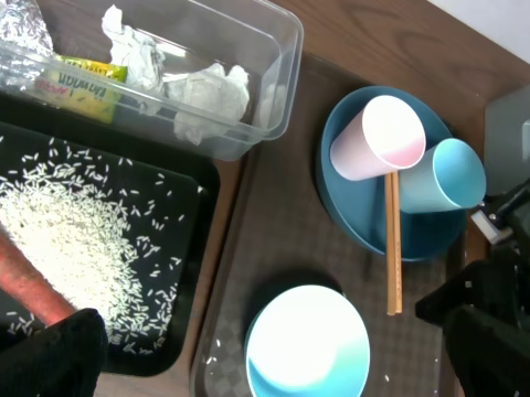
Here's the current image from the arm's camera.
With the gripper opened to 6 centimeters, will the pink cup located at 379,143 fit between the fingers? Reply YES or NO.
NO
